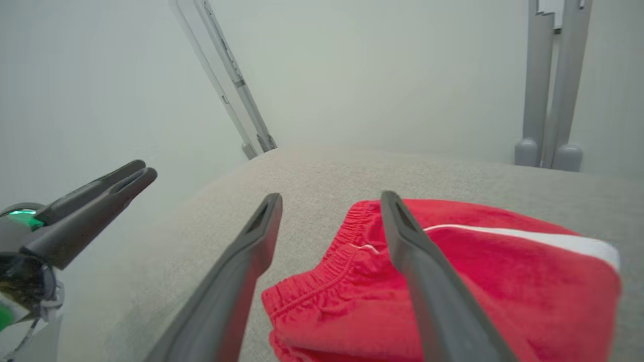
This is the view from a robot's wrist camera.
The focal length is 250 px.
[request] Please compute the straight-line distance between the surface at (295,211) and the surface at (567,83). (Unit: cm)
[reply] About 49.1 centimeters, straight-line.
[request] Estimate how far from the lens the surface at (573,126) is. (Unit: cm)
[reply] Roughly 41.7 centimeters.
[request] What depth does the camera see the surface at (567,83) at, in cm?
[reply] Depth: 39.2 centimeters.
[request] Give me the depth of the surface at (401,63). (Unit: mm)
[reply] Roughly 574 millimeters from the viewpoint.
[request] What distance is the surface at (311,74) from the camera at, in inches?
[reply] Looks like 30.5 inches.
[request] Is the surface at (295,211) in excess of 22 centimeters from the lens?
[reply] Yes
